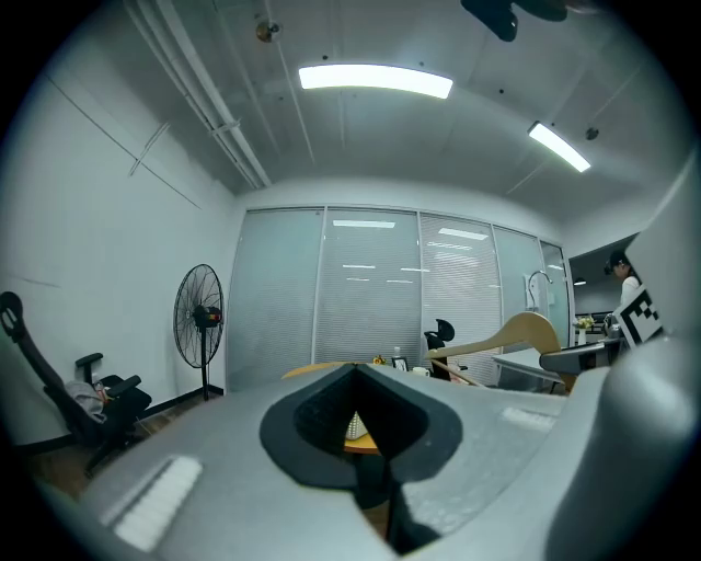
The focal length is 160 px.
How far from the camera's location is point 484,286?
157.1cm

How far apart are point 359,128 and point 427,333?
8.424 ft

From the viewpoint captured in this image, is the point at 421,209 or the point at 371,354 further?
the point at 421,209

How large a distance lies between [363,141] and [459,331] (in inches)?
105.44

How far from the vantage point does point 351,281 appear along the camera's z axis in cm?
161.8

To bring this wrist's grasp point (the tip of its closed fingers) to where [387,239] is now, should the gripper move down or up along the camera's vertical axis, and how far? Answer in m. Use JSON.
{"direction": "up", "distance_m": 0.503}

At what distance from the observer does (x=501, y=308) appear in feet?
4.985

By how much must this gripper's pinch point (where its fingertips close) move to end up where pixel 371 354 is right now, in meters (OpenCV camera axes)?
(0.180, 0.637, 1.385)

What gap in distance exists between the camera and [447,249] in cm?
165.1

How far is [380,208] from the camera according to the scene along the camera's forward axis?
1.729 m

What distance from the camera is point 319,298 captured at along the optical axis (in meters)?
1.595

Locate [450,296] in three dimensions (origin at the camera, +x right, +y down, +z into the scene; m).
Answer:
(1.022, 0.148, 1.565)

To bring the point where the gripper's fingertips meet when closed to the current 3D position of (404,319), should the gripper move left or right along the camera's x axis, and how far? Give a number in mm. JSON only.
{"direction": "right", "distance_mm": 503}

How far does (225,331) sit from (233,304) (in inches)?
12.88

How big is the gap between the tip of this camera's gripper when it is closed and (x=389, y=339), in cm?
153.1

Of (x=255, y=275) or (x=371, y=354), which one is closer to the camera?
(x=371, y=354)

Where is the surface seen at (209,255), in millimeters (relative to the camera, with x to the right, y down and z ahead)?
(-1574, -292, 1486)

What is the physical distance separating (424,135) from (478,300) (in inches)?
87.49

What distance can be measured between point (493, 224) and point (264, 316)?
293.1 centimetres

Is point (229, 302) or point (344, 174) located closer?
point (229, 302)

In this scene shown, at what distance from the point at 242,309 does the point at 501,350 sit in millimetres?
2912

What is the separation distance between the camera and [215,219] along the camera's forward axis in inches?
59.99

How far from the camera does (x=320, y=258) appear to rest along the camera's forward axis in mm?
1656

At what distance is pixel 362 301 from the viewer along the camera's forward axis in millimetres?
1582

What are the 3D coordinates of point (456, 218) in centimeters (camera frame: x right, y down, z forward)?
(123.2, -75.5, 170.1)
